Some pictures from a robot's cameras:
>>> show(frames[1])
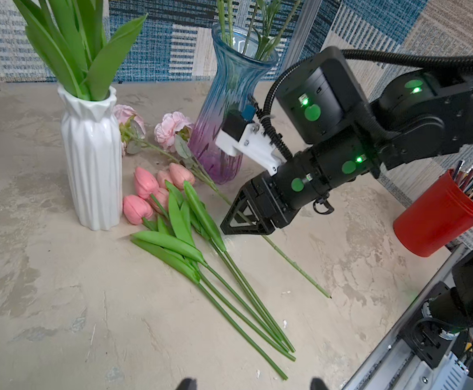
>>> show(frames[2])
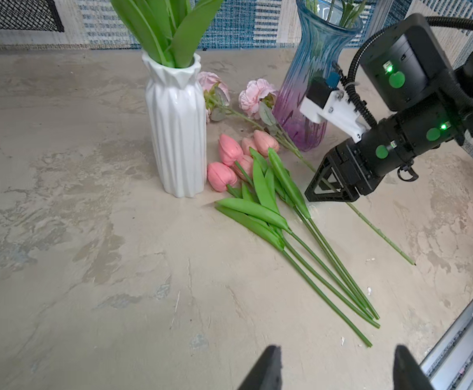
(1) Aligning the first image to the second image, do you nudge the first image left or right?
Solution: right
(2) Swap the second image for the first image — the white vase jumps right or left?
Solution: left
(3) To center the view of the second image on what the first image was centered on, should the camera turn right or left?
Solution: right
